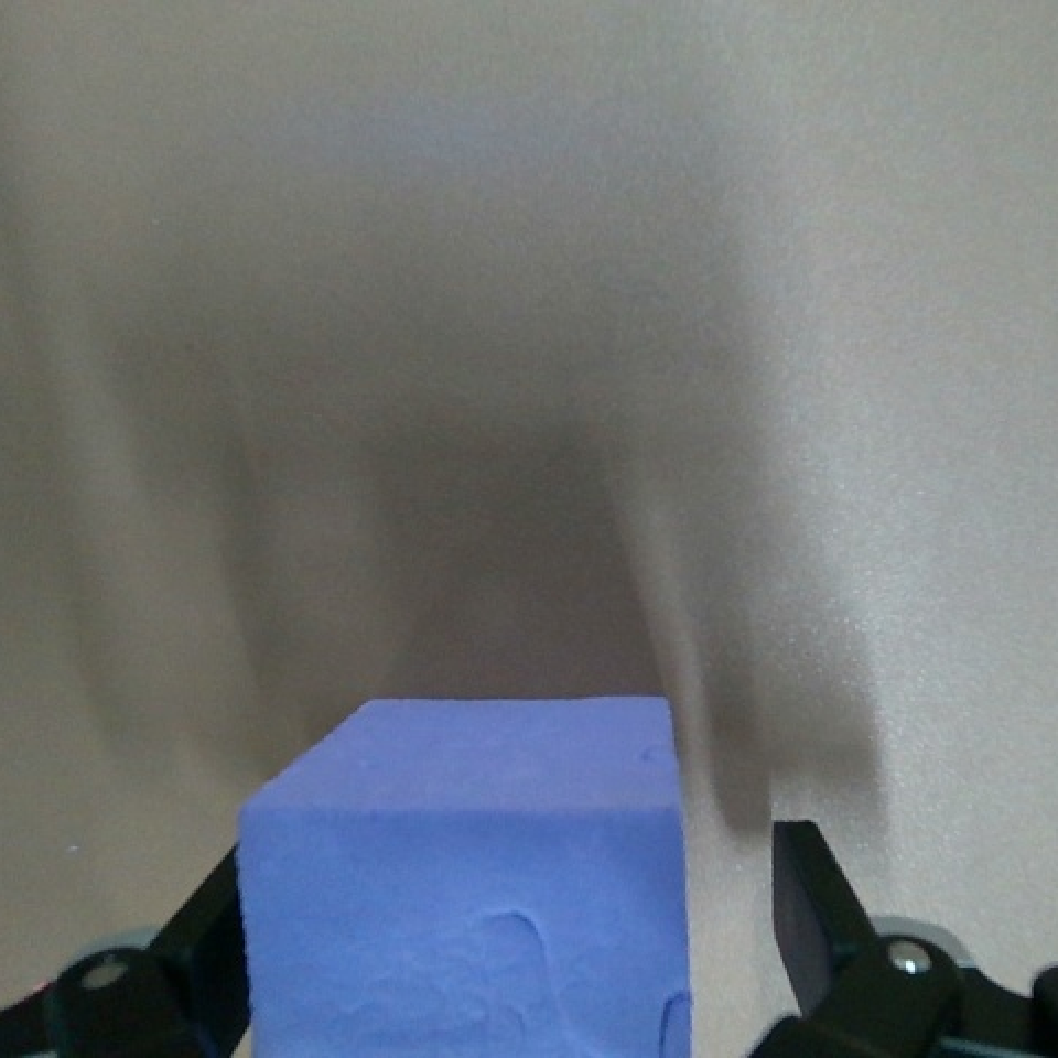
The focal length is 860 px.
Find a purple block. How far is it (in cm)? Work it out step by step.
Pixel: (461, 871)
Edge pixels: (241, 882), (684, 877)
Size in the image = sqrt((684 - 241)^2 + (882 - 877)^2) = 443 px
Actual size: about 5.7 cm
Distance = focal length * actual size / size in the image = 860 * 5.7 / 443 = 11.1 cm
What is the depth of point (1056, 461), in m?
0.155
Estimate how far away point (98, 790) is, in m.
0.172
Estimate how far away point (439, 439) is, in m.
0.163
